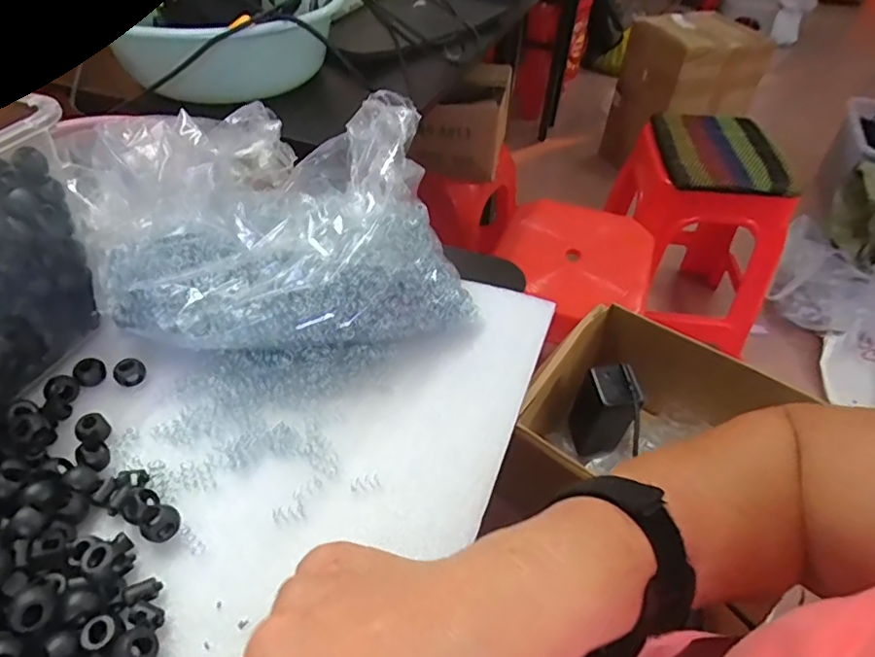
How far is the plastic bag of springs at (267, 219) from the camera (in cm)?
36.7
